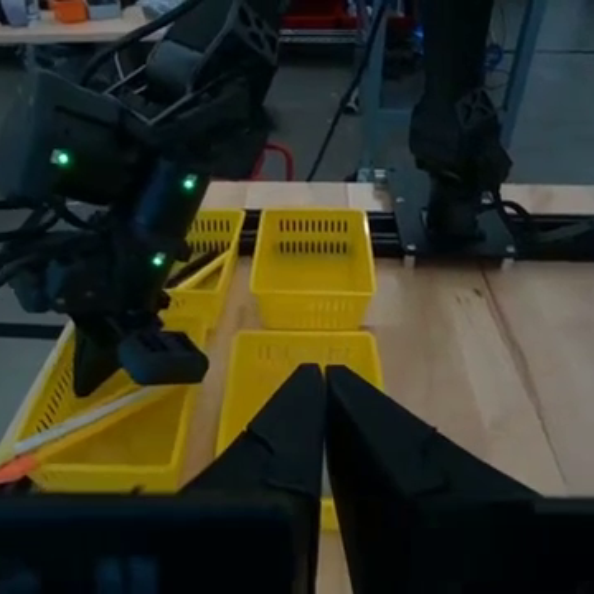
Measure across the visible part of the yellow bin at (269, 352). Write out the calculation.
Physical span ≈ 12.4 cm
Edges: (225, 395), (372, 336)
Span in the image = √((372 − 225)² + (395 − 336)²) = 158 px
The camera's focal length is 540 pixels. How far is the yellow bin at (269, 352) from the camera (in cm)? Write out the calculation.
Distance from the camera = focal length × physical span / span in the image = 540 × 12.4 / 158 = 42.4 cm
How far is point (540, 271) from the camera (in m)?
0.579
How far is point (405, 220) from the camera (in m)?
0.623
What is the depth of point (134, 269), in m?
0.362
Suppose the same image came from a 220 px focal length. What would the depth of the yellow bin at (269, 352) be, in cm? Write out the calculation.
Distance from the camera = focal length × physical span / span in the image = 220 × 12.4 / 158 = 17.3 cm
